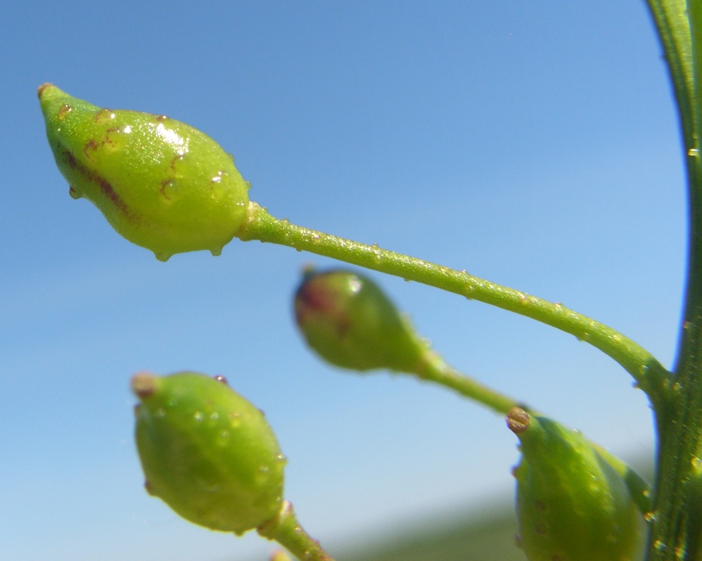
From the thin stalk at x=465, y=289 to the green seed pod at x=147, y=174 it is 1 cm.
